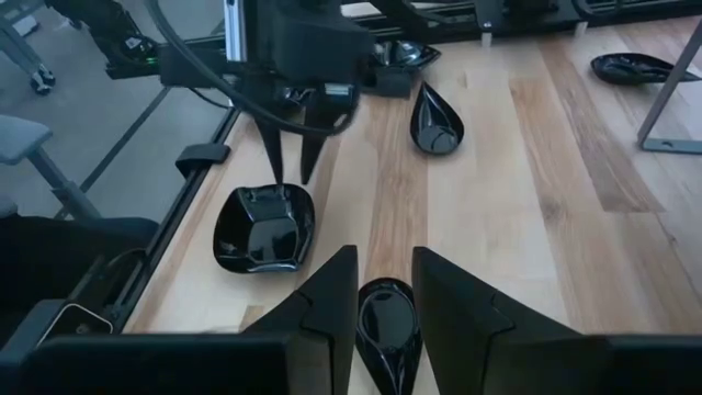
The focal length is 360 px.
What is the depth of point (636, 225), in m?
0.256
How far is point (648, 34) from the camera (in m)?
0.405
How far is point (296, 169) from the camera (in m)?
0.363
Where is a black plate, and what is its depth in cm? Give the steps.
Location: (264, 229)
Endpoints: (215, 228), (314, 228)
Apparent size = 314 - 215 = 99 px
Physical size ~ 8.4 cm
Distance = focal length * physical size / apparent size = 360 * 8.4 / 99 = 30.5 cm
